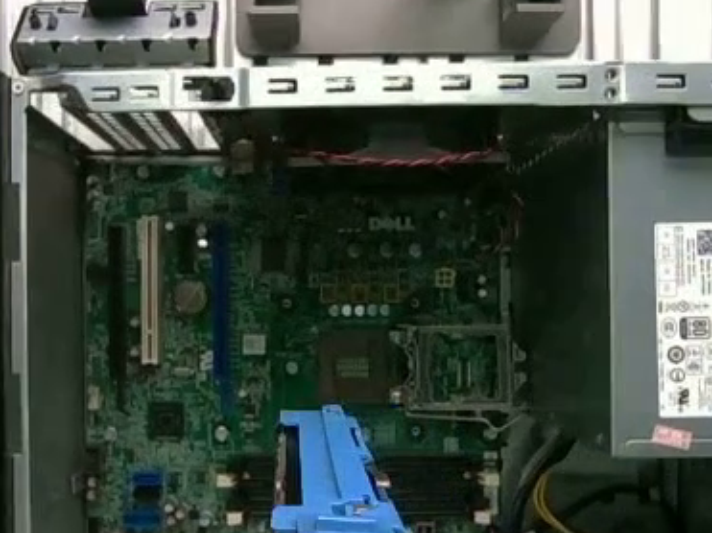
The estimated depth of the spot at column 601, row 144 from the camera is 32 cm.
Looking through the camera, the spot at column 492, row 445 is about 44 cm away.
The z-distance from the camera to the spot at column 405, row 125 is 31 cm.
